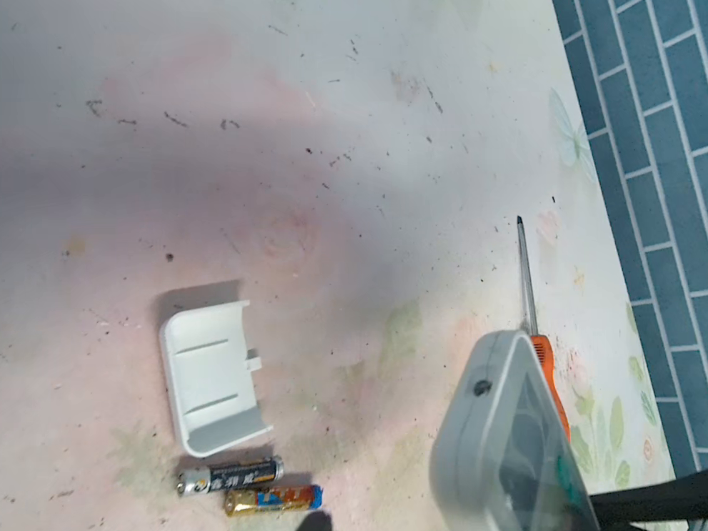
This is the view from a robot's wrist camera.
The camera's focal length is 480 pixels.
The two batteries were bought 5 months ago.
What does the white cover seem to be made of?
It seems to be made of plastic.
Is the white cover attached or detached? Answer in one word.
Detached
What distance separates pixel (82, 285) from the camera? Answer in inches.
8.1 inches
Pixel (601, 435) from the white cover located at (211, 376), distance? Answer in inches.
14.8 inches
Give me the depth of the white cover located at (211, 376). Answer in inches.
8.9 inches
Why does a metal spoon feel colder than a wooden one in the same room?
Metal conducts heat away from your hand faster than wood does.
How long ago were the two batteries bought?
5 months ago
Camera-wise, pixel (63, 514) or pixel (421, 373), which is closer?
pixel (63, 514)
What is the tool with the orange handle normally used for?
Turning screws
